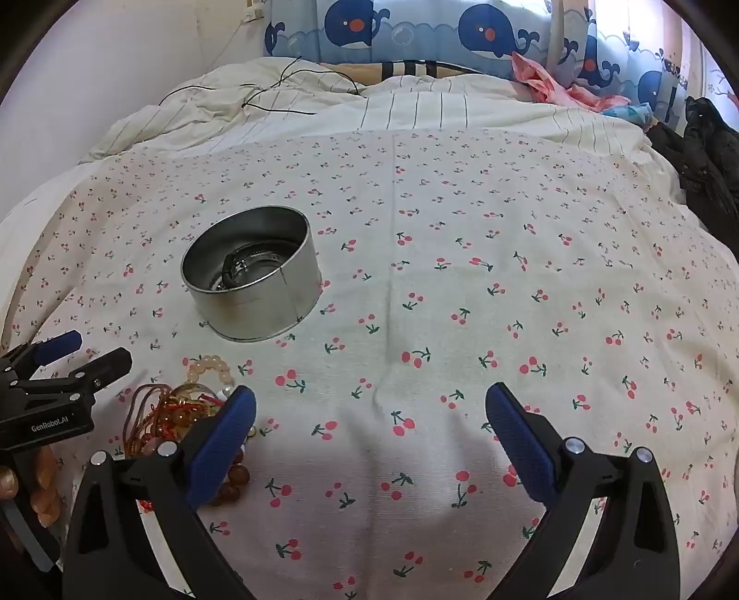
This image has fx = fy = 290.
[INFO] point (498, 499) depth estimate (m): 0.097
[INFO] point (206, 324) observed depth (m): 0.192
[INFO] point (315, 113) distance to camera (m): 0.553
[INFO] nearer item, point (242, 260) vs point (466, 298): point (466, 298)
